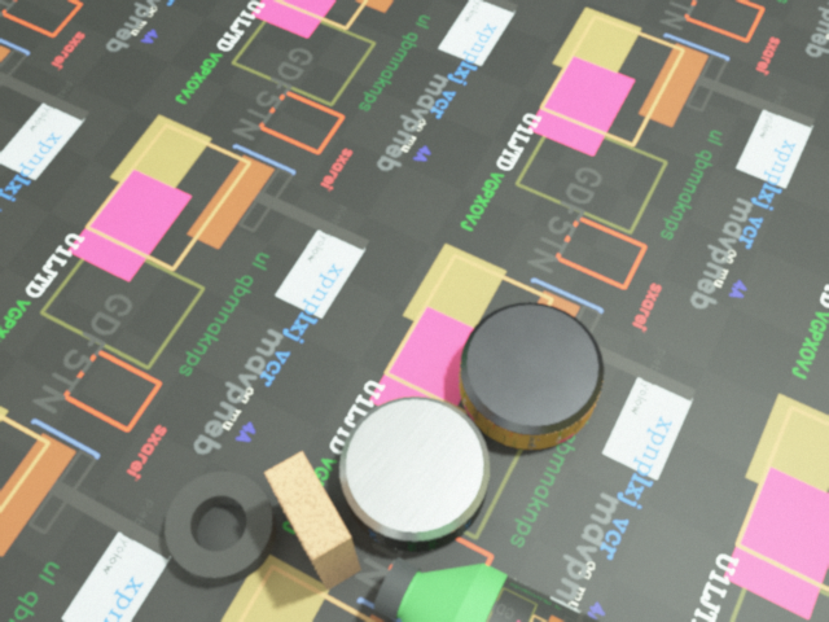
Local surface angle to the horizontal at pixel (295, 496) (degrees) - 0 degrees
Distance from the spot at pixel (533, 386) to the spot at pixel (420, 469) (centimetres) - 8 cm
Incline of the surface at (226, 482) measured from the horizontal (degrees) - 0 degrees
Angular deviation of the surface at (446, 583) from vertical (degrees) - 47 degrees
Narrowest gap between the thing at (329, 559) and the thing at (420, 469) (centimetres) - 1 cm
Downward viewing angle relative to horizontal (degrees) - 64 degrees
